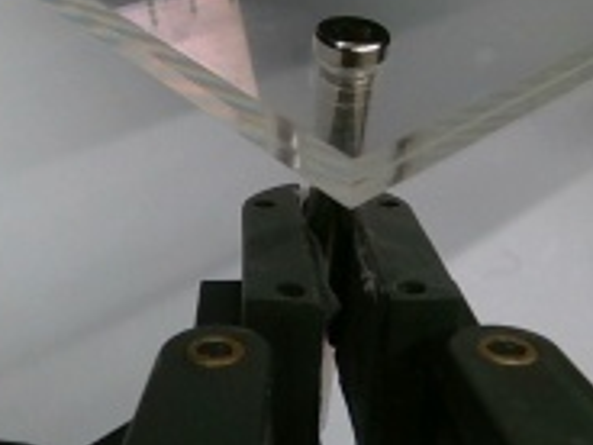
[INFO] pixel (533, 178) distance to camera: 10.2 inches
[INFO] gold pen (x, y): gold pen not visible
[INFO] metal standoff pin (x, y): (349, 69)
